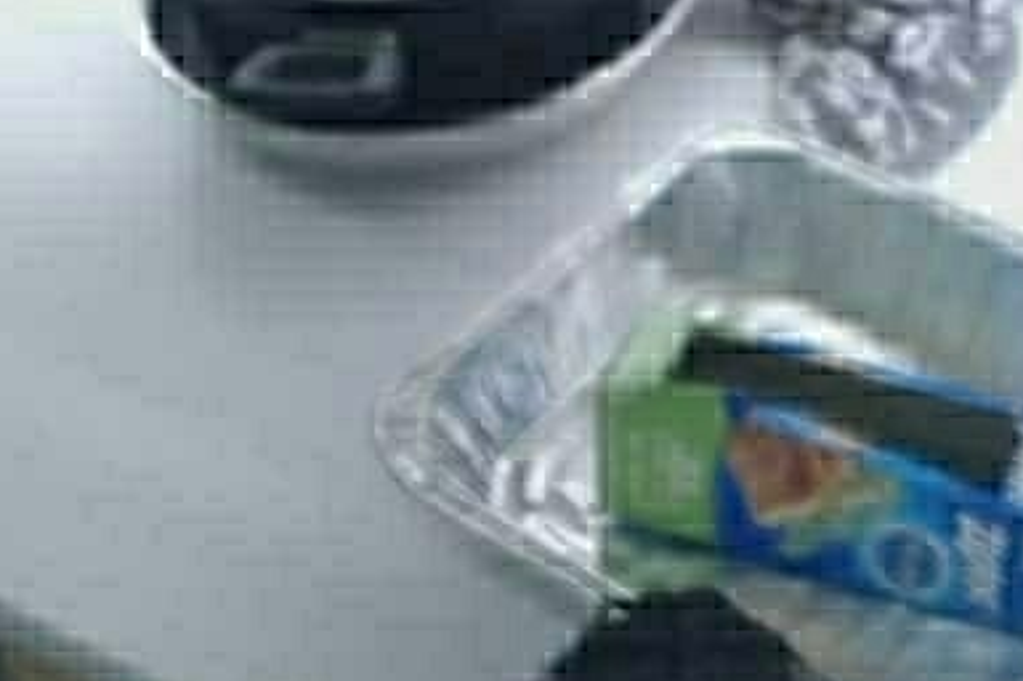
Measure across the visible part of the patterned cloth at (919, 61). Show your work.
Actual size: about 11.6 cm
Edge pixels: (779, 61), (1013, 61)
Apparent size = 1013 - 779 = 234 px
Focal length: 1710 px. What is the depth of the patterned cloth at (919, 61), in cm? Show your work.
Distance from the camera = focal length * actual size / apparent size = 1710 * 11.6 / 234 = 84.8 cm
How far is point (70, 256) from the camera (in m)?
0.78
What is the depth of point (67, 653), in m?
0.65
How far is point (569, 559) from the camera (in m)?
0.65
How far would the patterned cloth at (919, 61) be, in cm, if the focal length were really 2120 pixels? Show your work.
Distance from the camera = focal length * actual size / apparent size = 2120 * 11.6 / 234 = 105.1 cm
